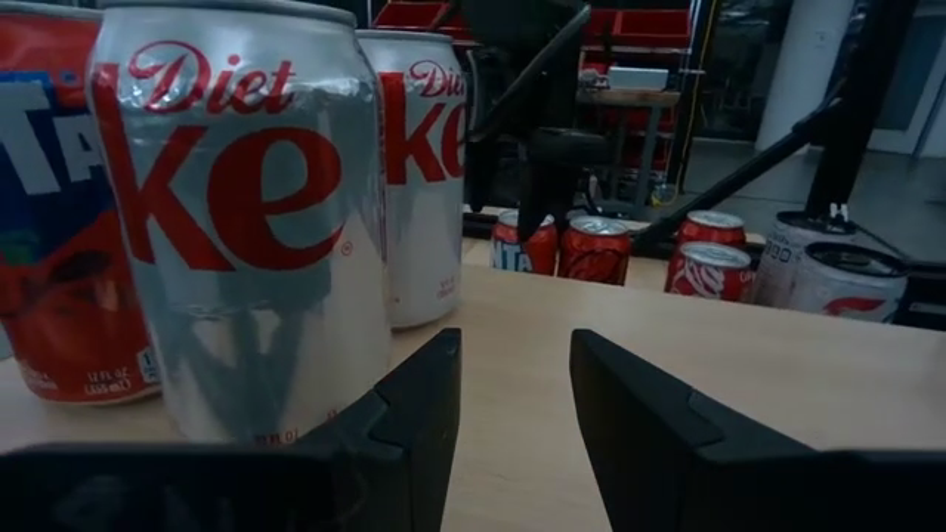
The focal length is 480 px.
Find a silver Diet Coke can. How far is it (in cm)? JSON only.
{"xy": [411, 58], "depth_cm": 17.8}
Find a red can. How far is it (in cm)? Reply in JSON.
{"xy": [596, 241], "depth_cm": 42.9}
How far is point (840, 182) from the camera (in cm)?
61.0
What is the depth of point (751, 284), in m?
0.378
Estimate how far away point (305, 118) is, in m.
0.098
